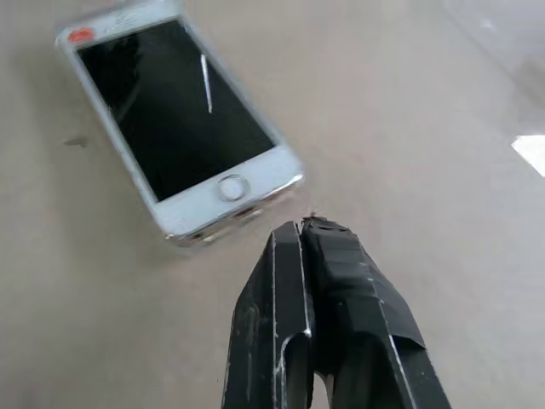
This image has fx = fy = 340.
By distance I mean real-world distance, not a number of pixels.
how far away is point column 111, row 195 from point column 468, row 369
Approximately 14 cm.
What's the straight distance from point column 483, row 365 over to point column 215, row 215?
Approximately 11 cm.
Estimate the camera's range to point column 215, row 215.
Approximately 12 cm.
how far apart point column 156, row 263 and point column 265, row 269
Approximately 6 cm.
